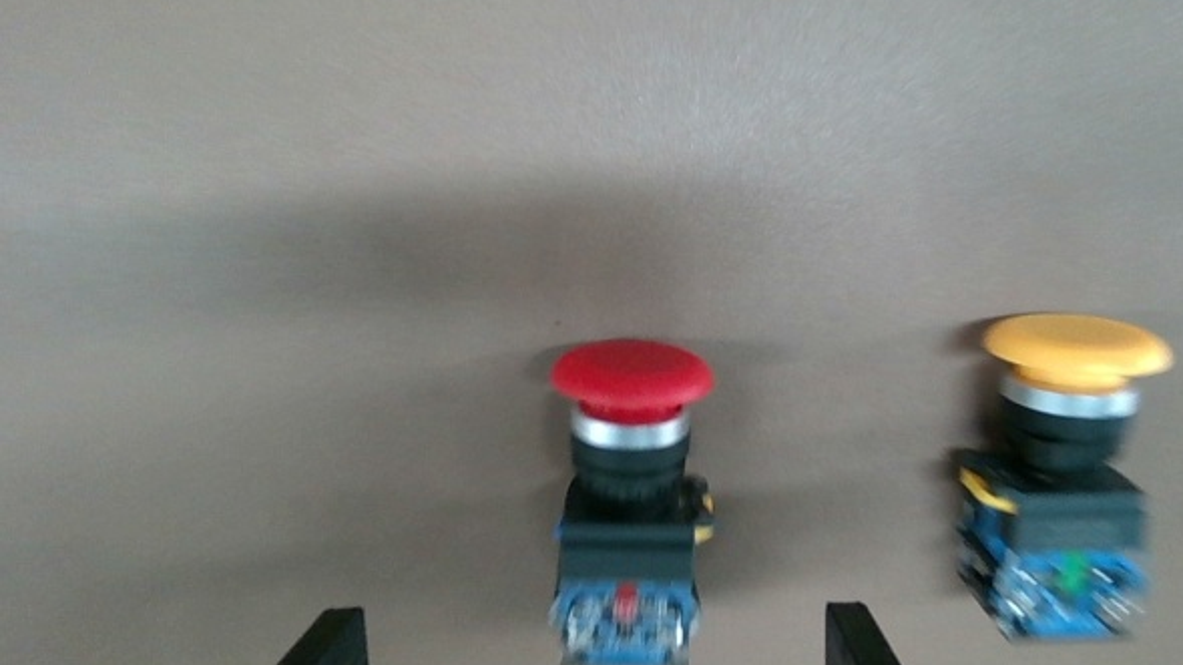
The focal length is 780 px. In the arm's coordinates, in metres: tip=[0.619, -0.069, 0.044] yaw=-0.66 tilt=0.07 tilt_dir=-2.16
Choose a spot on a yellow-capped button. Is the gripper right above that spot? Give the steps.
Yellow-capped button: at (1069, 483)
Where the gripper would land: (600, 568)
Error right in the image ≈ 0.114 m
Error up in the image ≈ 0.018 m
Image right, in the arm's axes = (cos(yaw), sin(yaw)) = (cos(-0.66), sin(-0.66)) = (0.790, -0.613)
Image up, in the arm's axes = (-sin(yaw), cos(yaw)) = (0.613, 0.790)
Move = error right · image right + error up · image up = 0.114 · (0.790, -0.613) + 0.018 · (0.613, 0.790) = (0.101, -0.056) m
Goal = tip + move = (0.619, -0.069) + (0.101, -0.056) = (0.720, -0.125) m
Length of the move = √(0.101² + (-0.056)²) = 0.115 m
Lined up (within 0.02 m)? 0.115 ≥ 0.02, so no
